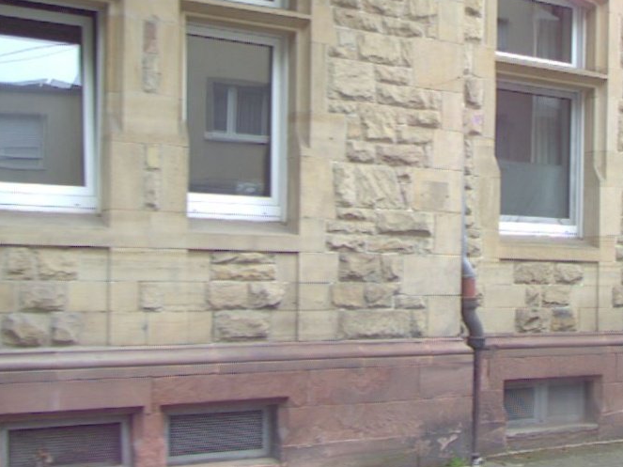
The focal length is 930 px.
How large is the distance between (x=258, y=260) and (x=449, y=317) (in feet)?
5.38

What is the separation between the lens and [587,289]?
26.0 ft

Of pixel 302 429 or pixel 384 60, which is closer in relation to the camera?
pixel 302 429

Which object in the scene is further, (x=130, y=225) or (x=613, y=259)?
(x=613, y=259)

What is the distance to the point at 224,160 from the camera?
9202 mm

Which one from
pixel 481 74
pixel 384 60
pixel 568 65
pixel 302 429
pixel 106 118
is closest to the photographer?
pixel 106 118

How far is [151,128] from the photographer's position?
581 centimetres

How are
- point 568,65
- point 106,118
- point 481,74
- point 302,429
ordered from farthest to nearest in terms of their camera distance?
point 568,65 > point 481,74 > point 302,429 > point 106,118

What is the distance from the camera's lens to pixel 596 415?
782 cm

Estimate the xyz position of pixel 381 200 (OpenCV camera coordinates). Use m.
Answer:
(0.49, -0.22, 6.59)

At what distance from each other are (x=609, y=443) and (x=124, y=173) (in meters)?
4.49

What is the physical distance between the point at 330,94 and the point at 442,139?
1.00 m

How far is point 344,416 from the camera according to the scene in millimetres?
6318

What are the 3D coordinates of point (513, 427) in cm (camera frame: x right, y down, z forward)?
(164, 150, 741)

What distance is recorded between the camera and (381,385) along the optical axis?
6504mm

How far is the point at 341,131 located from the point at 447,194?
39.3 inches

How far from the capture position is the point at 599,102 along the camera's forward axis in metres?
8.07

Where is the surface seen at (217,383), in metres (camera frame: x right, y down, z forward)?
(-0.60, 0.93, 5.89)

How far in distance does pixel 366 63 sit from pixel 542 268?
7.77 feet

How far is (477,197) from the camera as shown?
24.1ft

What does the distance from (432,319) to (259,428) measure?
1.54 m

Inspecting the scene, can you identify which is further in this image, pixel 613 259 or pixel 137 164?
pixel 613 259

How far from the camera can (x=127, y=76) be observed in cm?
570
